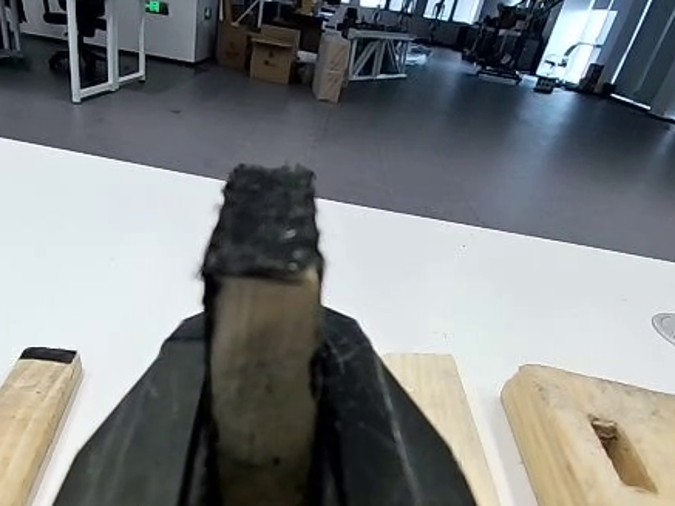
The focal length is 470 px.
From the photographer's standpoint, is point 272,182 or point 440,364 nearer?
point 272,182

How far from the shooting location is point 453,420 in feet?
0.61

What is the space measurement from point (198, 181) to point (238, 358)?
1.272 feet

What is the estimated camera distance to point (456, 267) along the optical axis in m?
0.37

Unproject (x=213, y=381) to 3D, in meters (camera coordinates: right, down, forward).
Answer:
(-0.015, 0.016, 0.055)

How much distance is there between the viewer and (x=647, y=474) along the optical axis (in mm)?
183

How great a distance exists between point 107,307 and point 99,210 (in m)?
0.12

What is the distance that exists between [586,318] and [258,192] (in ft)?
1.09

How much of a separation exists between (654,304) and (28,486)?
414 millimetres

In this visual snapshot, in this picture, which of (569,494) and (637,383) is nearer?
(569,494)

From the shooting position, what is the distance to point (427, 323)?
0.29 meters

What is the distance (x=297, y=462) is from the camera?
6.0 centimetres

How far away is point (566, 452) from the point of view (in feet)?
0.60

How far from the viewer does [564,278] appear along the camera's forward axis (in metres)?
0.39

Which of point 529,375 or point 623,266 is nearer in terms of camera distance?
point 529,375

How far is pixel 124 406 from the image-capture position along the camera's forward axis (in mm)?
59

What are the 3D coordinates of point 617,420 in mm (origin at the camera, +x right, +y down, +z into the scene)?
(117, 71, 207)
